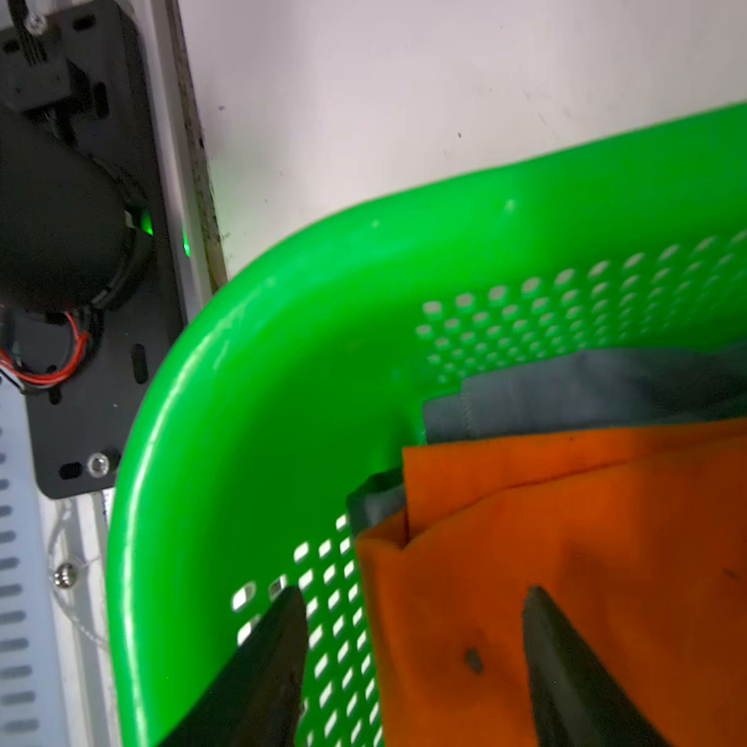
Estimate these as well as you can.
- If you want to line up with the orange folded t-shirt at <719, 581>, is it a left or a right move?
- right
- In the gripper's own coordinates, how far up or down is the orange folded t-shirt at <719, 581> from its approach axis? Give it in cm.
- down 2.1 cm
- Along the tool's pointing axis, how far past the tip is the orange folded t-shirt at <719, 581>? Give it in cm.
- about 2.4 cm
